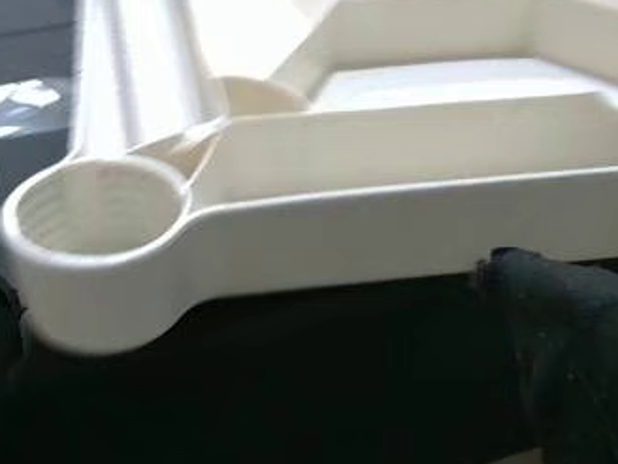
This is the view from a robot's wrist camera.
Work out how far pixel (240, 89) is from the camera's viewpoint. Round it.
It's about 0.27 m away.

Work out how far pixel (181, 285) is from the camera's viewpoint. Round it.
It's about 0.19 m away.

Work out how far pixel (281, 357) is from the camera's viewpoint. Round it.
It's about 0.21 m away.

